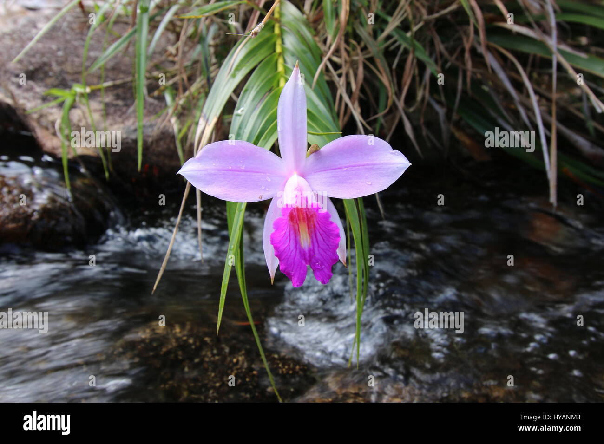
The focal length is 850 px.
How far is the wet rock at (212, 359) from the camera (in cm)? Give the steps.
Endpoints: (114, 362), (308, 366)
Physical span ~ 7.8 cm
Apparent span = sqrt((308 - 114)**2 + (366 - 362)**2) = 194 px
Distance from the camera = focal length * physical span / apparent span = 850 * 7.8 / 194 = 34.2 cm
